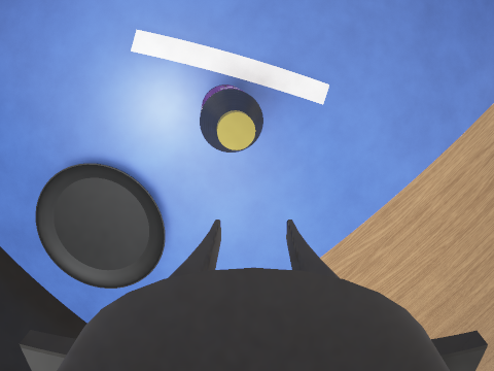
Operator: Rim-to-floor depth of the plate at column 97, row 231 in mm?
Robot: 14 mm.
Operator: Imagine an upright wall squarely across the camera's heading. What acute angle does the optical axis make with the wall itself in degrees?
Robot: 21 deg.
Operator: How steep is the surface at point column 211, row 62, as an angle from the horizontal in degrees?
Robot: 0 deg.
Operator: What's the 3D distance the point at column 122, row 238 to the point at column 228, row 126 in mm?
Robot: 284 mm.
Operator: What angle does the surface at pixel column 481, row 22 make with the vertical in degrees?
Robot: 90 deg.
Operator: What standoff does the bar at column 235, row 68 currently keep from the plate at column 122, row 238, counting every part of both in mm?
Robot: 146 mm.
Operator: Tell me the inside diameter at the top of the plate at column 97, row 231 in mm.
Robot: 191 mm.
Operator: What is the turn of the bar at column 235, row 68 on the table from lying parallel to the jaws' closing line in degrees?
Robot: 17 deg.
